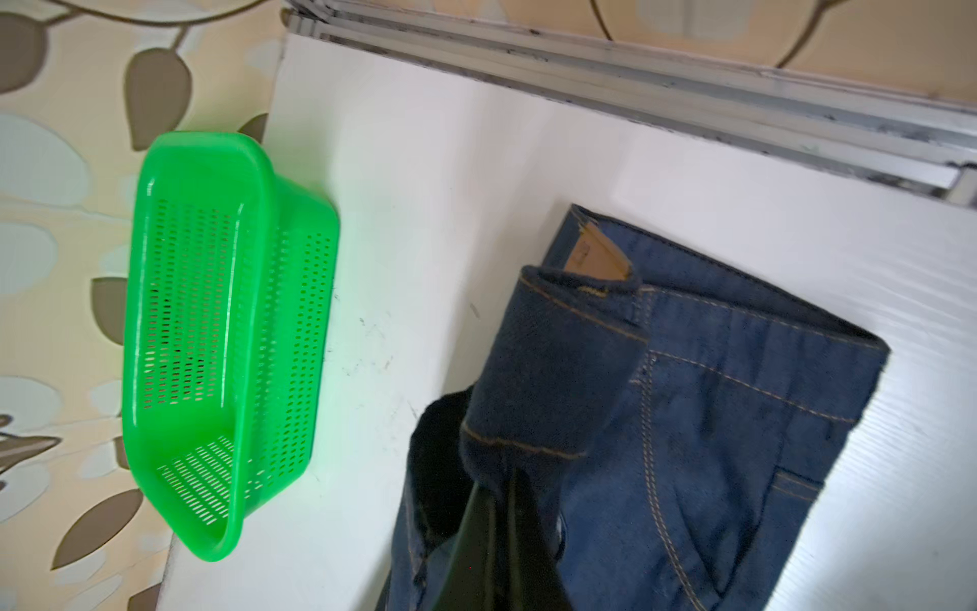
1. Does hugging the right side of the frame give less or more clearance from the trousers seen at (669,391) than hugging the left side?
Less
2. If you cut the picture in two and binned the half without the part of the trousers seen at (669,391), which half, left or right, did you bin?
Left
